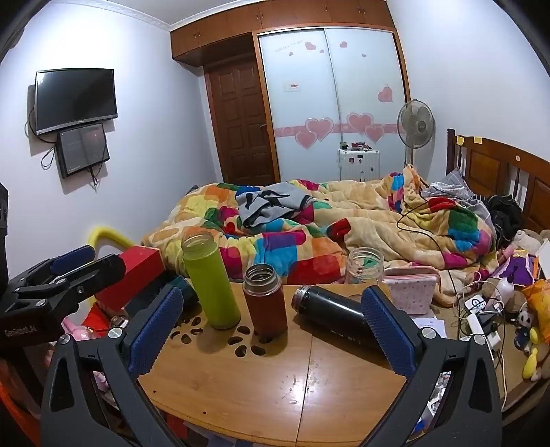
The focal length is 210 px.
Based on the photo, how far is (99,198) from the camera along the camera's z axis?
1134 millimetres

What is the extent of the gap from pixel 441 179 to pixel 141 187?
2493 millimetres

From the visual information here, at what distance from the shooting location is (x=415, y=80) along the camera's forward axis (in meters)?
1.354

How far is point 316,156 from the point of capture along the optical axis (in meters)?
2.157

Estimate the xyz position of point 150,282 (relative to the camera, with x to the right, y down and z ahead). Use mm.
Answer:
(-434, 195, 668)

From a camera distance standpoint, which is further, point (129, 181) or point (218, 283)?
point (129, 181)

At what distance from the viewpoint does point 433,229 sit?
0.640 meters

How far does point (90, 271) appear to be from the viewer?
94 millimetres

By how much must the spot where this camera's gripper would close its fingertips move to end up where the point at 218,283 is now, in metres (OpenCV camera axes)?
(-0.086, 0.055, 0.204)

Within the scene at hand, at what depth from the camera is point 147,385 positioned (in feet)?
0.800

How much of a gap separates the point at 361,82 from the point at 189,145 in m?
2.095

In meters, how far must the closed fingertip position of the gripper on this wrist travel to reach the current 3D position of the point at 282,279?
0.530

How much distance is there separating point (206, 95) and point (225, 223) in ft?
8.114

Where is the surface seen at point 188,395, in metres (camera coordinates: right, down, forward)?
(-0.128, 0.261, 0.238)

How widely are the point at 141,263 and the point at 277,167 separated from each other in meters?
1.901

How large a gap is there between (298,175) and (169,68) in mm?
2029

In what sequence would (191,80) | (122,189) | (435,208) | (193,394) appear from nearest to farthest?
1. (193,394)
2. (435,208)
3. (122,189)
4. (191,80)

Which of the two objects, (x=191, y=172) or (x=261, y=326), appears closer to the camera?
(x=261, y=326)

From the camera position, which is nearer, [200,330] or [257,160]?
[200,330]

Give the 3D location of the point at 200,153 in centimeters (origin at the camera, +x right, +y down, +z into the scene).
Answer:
(-92.7, -99.2, 259.9)

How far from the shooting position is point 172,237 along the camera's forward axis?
29.86 inches

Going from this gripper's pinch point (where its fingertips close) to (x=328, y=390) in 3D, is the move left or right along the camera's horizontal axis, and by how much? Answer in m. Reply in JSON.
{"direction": "right", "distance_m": 0.082}

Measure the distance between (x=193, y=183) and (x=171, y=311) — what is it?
2563mm

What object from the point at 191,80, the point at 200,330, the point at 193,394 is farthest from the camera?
the point at 191,80

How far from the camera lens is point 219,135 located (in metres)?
2.802

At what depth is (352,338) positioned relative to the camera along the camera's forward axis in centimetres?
28.2

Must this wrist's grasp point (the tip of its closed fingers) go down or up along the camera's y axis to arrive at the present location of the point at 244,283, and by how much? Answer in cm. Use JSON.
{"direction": "down", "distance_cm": 4.8}
